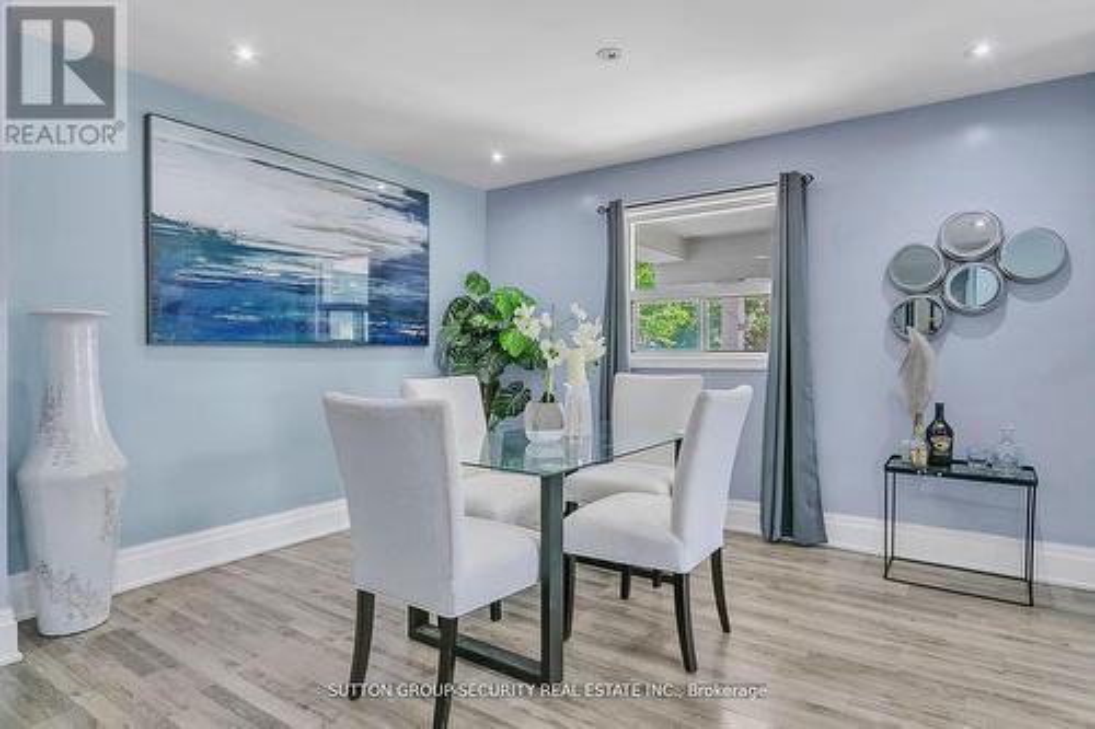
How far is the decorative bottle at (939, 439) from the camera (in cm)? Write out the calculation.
Endpoints: (939, 401), (939, 468)
Physical size ≈ 33.8 cm
Size in pixels = 468 − 401 = 67 px
Focal length ≈ 620 px
Distance from the camera = focal length × physical size ÷ size in pixels = 620 × 33.8 ÷ 67 = 312.8 cm
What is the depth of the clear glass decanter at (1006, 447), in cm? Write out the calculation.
Endpoints: (1005, 426), (1008, 474)
Physical size ≈ 23.9 cm
Size in pixels = √((1008 − 1005)² + (474 − 426)²) = 48 px
Distance from the camera = focal length × physical size ÷ size in pixels = 620 × 23.9 ÷ 48 = 308.7 cm
